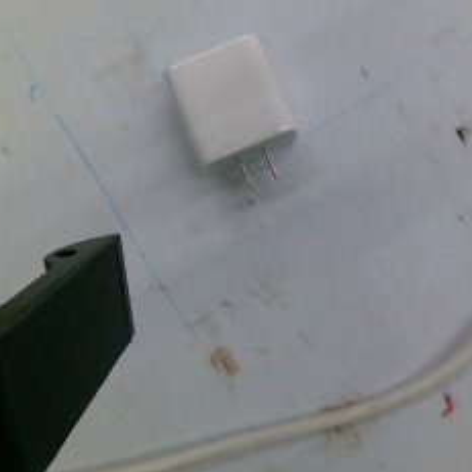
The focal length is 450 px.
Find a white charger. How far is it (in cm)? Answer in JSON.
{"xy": [238, 121], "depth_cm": 19.7}
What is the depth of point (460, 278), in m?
0.221
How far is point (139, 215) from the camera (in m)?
0.221
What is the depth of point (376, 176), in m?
0.223
